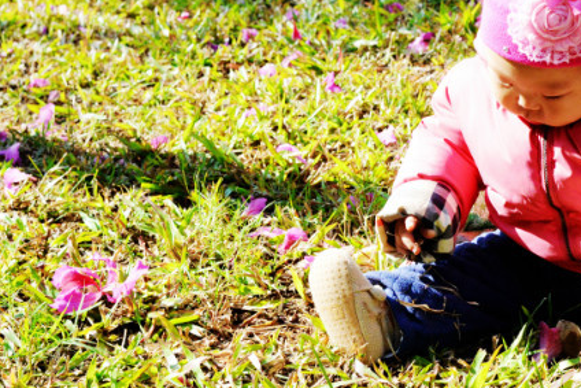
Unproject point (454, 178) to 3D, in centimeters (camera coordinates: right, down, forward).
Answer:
(39, -4, 203)

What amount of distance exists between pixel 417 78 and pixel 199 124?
0.83 meters

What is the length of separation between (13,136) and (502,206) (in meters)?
1.85

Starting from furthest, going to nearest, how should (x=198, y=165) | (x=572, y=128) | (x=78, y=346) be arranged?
(x=198, y=165)
(x=78, y=346)
(x=572, y=128)

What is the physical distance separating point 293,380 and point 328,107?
1.29 meters

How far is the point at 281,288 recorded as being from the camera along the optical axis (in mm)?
2335

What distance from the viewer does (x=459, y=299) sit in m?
2.08

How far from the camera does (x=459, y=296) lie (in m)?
2.08

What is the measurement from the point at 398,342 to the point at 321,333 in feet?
0.68

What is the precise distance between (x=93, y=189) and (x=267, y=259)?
2.16 ft

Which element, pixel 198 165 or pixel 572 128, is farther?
pixel 198 165

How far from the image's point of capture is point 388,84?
3154mm

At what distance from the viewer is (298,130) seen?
2972 millimetres

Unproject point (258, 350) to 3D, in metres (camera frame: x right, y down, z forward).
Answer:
(-0.08, 0.38, 2.12)

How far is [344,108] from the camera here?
3.06 m

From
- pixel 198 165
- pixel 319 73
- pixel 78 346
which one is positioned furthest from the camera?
pixel 319 73

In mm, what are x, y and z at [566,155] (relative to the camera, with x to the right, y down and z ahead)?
(601, -83, 1843)

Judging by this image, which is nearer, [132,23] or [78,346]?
[78,346]

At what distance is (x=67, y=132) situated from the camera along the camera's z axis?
3100 millimetres

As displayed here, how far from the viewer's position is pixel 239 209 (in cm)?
259

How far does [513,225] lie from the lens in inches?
81.5

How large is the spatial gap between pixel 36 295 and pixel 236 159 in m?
0.83

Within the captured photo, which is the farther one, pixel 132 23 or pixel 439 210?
pixel 132 23
